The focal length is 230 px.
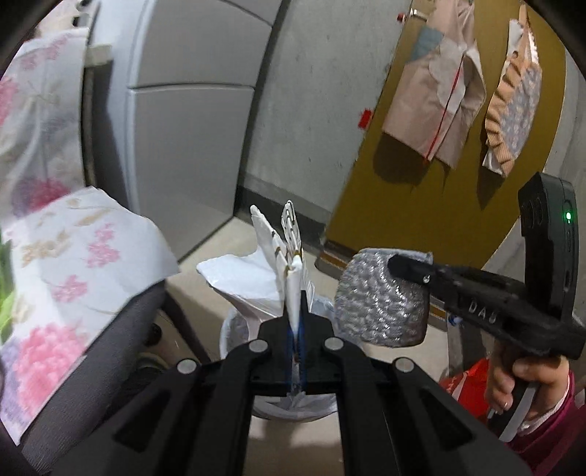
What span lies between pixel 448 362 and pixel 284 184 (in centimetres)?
108.2

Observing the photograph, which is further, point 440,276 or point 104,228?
point 104,228

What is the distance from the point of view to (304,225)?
1037 millimetres

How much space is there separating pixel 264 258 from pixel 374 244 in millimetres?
825

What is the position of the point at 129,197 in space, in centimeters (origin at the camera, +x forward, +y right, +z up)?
(46.6, -42.6, 13.1)

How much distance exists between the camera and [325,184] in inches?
35.25

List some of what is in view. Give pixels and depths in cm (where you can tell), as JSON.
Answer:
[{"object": "silver bubble-foil pouch", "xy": [380, 296], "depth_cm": 17.6}, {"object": "pink sleeve", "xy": [554, 431]}]

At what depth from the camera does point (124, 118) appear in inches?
13.46

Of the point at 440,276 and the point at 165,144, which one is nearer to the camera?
the point at 440,276

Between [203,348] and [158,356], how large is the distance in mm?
297

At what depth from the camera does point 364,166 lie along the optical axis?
736 mm

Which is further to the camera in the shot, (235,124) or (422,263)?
(235,124)

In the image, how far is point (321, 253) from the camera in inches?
40.43

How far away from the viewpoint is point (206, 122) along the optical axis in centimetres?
55.6

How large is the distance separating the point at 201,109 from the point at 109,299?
0.569 meters

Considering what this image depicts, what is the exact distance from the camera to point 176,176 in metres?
0.560

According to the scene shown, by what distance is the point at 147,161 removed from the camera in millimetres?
432

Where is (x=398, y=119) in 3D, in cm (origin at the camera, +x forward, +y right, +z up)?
(52.6, 30.8, 37.2)
